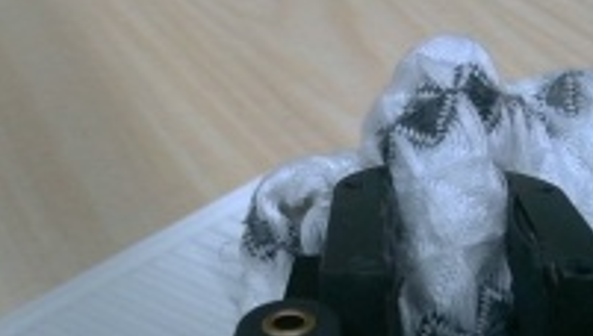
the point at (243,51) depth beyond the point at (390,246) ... 4.2 in.
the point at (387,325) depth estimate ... 2.9 in.
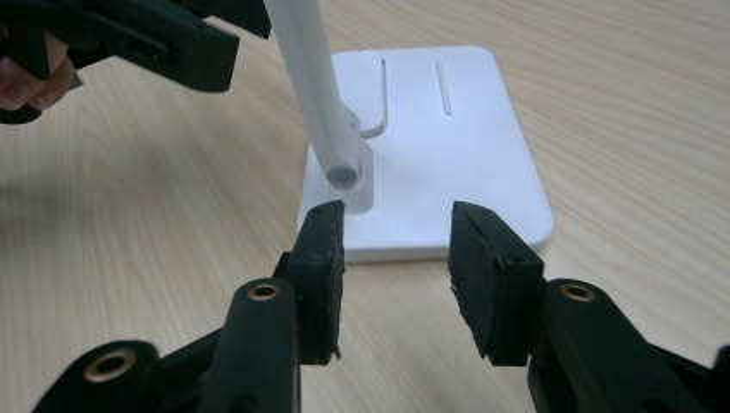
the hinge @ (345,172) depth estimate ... 6.9 in.
